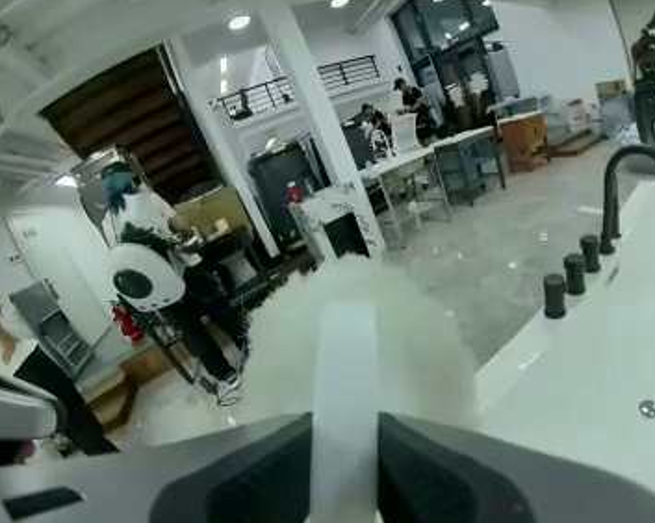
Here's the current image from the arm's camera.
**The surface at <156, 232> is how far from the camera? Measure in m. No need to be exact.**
1.4 meters

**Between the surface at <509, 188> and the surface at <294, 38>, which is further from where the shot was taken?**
The surface at <509, 188>

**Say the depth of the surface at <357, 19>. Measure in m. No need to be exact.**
6.4 meters

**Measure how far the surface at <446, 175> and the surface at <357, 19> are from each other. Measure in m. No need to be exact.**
6.6 meters

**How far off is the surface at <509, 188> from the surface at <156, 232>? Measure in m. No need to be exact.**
3.5 meters

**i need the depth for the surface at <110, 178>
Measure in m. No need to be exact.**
1.3 meters

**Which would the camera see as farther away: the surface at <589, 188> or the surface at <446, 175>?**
The surface at <446, 175>

